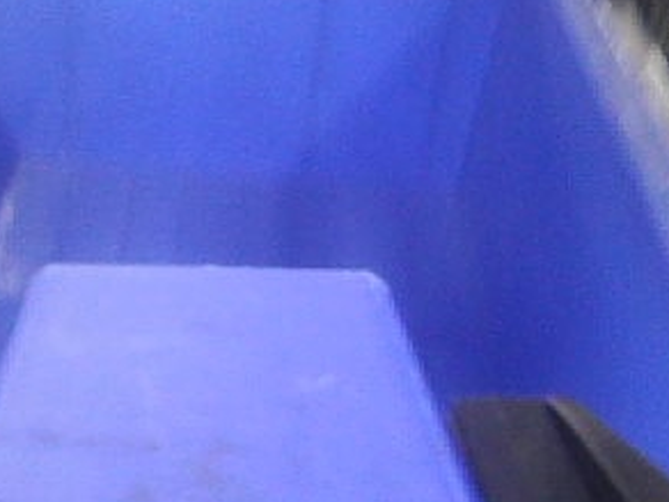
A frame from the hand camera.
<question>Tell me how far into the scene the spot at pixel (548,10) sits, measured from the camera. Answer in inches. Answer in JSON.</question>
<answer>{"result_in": 21.0}</answer>
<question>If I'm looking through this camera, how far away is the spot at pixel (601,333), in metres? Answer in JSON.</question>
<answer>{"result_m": 0.424}</answer>
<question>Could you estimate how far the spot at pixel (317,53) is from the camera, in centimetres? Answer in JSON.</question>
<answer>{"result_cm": 61.5}</answer>
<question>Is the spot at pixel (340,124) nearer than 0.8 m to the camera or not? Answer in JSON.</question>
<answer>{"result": true}</answer>
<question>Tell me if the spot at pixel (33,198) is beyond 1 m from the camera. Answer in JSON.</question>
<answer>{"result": false}</answer>
